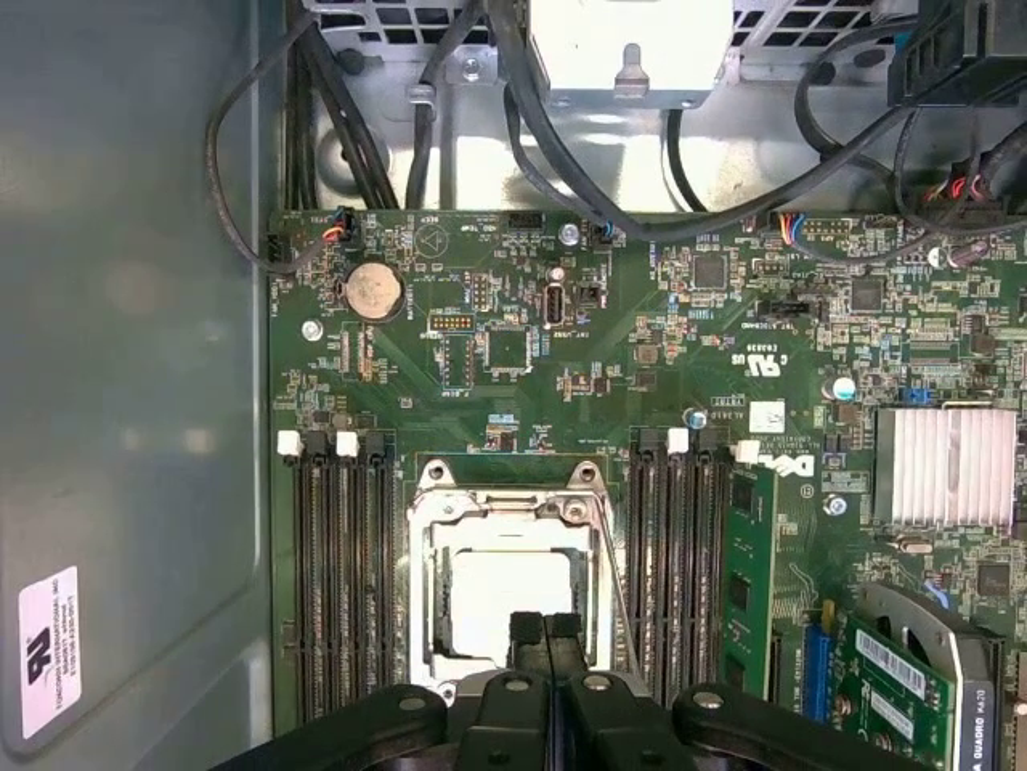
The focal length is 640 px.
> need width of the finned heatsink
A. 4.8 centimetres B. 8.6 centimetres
A
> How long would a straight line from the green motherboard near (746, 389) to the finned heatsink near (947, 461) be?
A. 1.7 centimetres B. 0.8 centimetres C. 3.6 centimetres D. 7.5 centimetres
D
